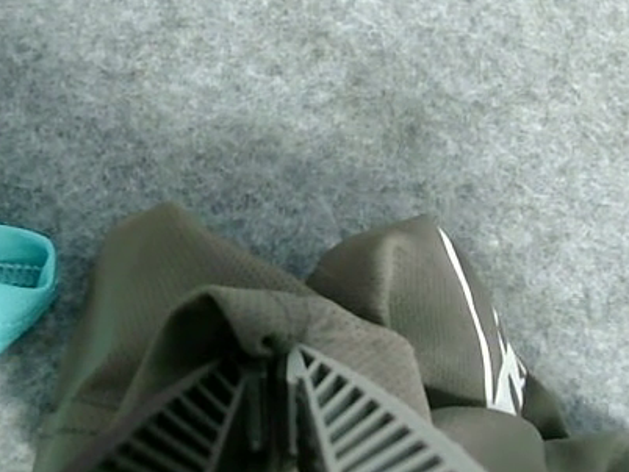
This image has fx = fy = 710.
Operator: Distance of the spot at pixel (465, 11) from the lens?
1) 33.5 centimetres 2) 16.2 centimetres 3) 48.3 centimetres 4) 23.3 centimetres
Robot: 4
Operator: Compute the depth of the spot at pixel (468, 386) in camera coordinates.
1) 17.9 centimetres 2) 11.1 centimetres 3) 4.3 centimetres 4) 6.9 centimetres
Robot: 1
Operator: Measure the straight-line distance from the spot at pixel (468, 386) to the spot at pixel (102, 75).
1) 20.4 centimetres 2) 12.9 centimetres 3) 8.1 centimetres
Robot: 2
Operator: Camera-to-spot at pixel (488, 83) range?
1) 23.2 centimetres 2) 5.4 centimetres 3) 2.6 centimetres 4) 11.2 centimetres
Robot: 1
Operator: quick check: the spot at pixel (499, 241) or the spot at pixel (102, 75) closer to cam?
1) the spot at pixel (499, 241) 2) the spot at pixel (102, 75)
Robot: 2
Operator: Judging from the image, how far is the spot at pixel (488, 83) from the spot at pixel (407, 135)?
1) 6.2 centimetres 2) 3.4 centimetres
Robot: 2
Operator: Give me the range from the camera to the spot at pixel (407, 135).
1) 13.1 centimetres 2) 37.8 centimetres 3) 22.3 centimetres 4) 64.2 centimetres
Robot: 3
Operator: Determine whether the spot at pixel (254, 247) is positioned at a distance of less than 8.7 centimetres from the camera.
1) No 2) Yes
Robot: 1
